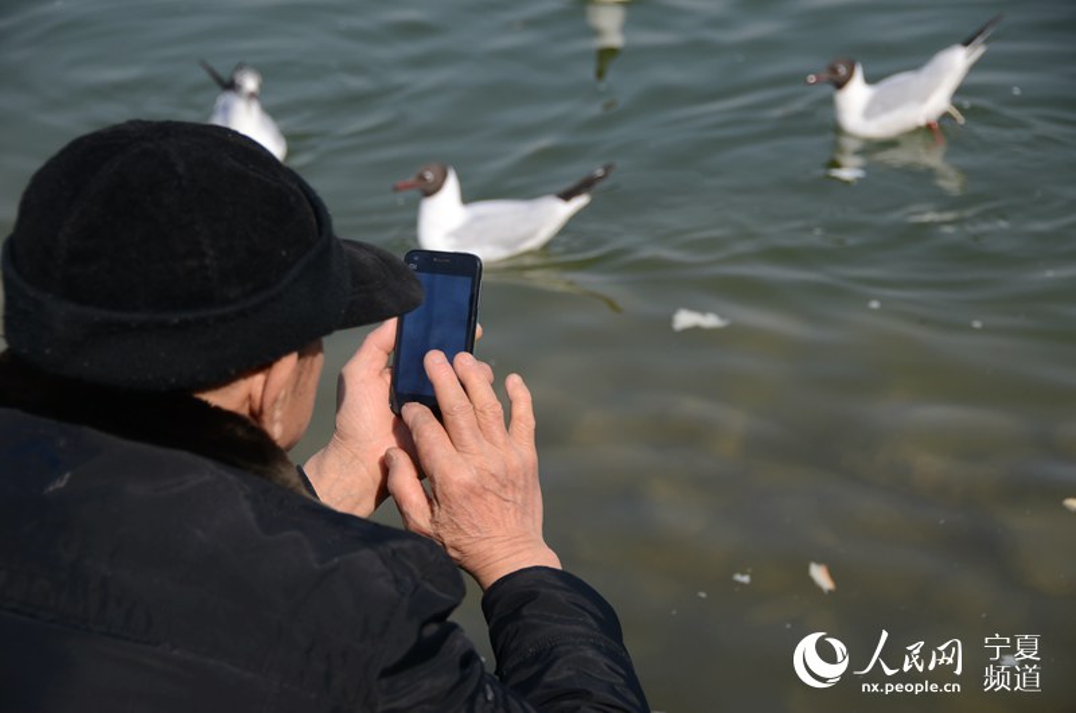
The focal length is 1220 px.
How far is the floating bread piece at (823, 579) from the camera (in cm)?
389.6
